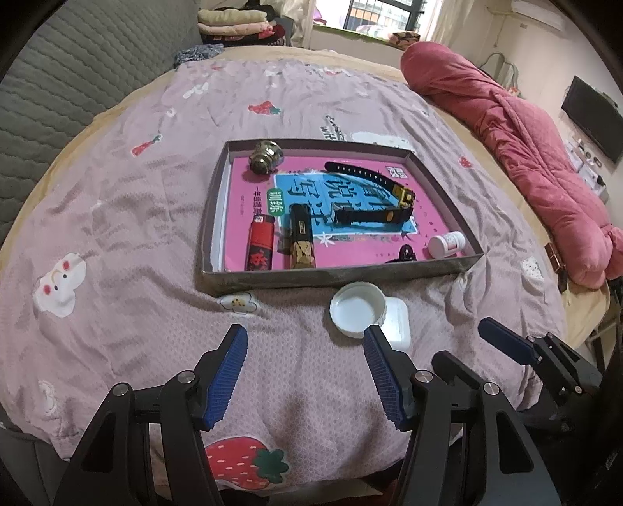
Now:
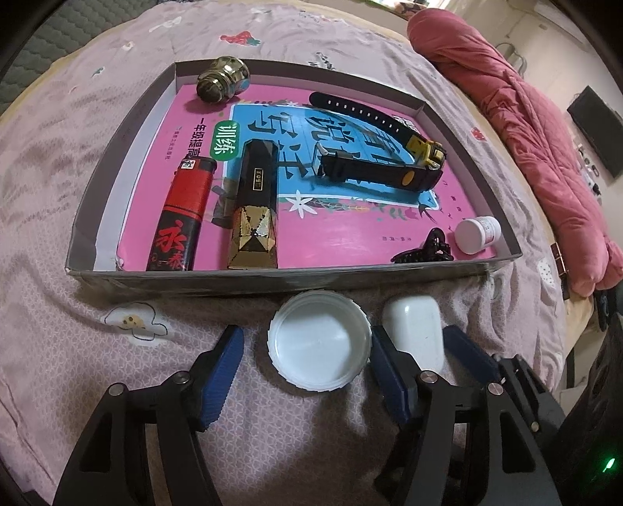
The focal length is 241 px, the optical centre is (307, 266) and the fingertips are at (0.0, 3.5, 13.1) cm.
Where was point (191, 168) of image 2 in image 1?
[261, 222]
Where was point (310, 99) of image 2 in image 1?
[325, 166]
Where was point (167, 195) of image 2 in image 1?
[251, 237]
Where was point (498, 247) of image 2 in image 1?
[467, 252]
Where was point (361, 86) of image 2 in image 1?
[361, 149]
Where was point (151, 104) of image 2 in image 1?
[220, 176]
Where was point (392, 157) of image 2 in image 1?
[383, 201]
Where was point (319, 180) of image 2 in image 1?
[335, 224]
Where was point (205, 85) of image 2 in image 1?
[255, 163]
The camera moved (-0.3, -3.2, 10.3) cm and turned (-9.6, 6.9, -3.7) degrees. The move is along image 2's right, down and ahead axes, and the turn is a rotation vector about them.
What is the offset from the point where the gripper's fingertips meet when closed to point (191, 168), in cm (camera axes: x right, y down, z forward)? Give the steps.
Match in image 1: (261, 222)
Lens distortion: too large to triangulate
Depth: about 11.7 cm
Right of the camera: about -6.6 cm
Down from the camera: about -5.6 cm
Offset = (right, down, depth) - fingertips = (-6.6, -5.6, 11.7) - (0.0, 3.5, 13.1) = (-6.6, -9.1, -1.4) cm
Between the fingers? no
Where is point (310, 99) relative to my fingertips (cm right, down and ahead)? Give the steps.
Match in image 1: (325, 166)
Lens distortion: too large to triangulate
Depth: about 18.9 cm
Right of the camera: about 0.3 cm
Down from the camera: about -16.0 cm
Offset = (right, down, depth) - fingertips = (0.3, -16.0, 18.9) - (0.0, 3.5, 13.1) = (0.3, -19.5, 5.8) cm
Between the fingers? no
